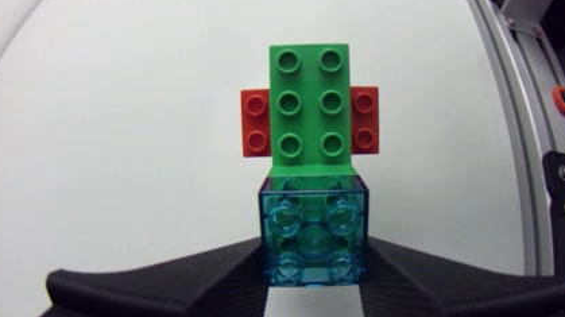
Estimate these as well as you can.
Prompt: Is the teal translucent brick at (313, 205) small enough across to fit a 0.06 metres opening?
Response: Yes

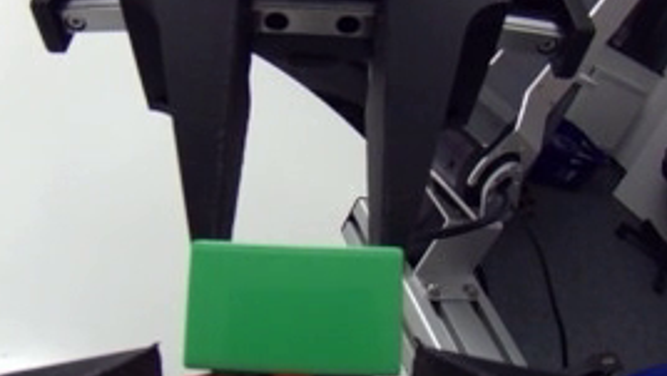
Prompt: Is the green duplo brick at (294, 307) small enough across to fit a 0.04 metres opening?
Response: Yes

